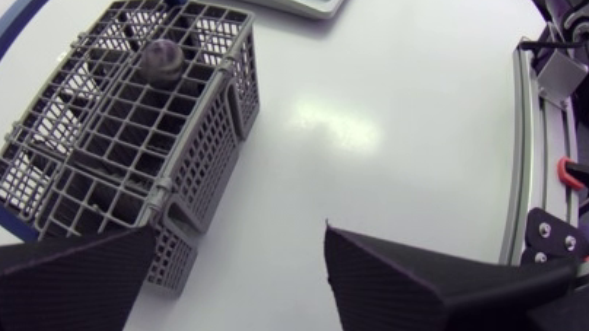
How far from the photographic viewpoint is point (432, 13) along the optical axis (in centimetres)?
43.2

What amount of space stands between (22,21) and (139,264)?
12.4cm

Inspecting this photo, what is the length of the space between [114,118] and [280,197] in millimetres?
161

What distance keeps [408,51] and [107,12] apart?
0.350 m

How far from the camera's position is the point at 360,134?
1.083 feet

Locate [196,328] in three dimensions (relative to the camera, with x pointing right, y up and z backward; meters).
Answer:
(-0.078, -0.137, -0.242)

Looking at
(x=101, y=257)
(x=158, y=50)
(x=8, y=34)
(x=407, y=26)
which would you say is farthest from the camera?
(x=407, y=26)

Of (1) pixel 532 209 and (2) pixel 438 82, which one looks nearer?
(1) pixel 532 209

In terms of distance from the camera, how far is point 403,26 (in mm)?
412

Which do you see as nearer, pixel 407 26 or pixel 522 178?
pixel 522 178

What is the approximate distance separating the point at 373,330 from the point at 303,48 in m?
0.363

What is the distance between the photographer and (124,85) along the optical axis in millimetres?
199

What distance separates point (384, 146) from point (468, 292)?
290 mm

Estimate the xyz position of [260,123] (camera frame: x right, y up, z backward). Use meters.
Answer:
(-0.035, 0.043, -0.334)

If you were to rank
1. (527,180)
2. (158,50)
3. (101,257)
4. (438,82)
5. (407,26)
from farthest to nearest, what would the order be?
(407,26) > (438,82) > (527,180) > (158,50) > (101,257)

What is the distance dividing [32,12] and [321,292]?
0.276 metres

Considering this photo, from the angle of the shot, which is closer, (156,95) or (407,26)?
(156,95)

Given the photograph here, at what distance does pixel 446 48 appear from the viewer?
0.396 m

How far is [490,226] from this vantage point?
286 mm

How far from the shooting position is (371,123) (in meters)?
0.337

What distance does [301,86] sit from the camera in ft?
1.172

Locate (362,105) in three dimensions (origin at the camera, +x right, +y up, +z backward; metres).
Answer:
(0.074, 0.063, -0.347)

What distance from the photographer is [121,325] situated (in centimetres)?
7.5
